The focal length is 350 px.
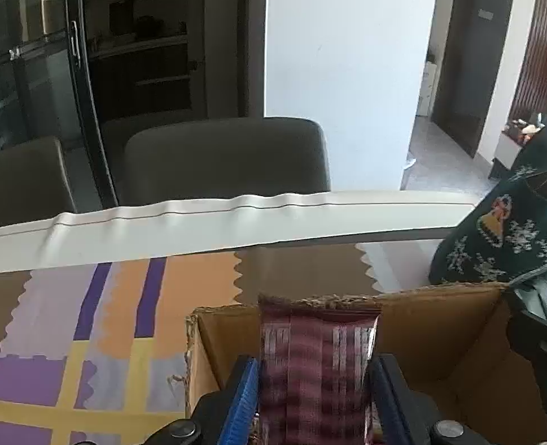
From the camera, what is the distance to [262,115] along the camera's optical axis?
1257mm

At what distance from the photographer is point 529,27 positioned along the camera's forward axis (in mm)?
1559

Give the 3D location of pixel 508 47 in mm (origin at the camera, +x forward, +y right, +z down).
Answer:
(1845, 1596, -1344)

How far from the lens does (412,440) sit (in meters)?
0.065

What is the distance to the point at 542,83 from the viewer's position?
1.757 m

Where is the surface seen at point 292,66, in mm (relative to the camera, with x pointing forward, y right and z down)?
(1150, 52, -558)

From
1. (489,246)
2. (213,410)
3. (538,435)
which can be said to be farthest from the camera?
(489,246)

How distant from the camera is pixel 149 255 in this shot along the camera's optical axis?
47.2 centimetres

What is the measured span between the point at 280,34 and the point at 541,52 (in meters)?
1.904

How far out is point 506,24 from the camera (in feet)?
5.922

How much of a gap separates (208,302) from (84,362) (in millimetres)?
167

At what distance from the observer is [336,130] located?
1.312 m

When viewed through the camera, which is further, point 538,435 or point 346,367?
point 538,435

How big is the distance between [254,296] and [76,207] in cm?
51.7

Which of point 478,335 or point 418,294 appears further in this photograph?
point 478,335

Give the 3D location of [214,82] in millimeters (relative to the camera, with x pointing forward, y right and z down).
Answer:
(1388, -262, -601)

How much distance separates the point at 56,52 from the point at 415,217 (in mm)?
3132

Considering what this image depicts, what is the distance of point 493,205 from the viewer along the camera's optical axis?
31.2cm

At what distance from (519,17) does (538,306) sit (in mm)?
2568

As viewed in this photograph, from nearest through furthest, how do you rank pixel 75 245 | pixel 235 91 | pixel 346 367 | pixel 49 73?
1. pixel 346 367
2. pixel 75 245
3. pixel 235 91
4. pixel 49 73

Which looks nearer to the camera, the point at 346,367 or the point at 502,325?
the point at 346,367

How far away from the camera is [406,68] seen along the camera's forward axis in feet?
3.794

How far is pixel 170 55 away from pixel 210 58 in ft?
5.911
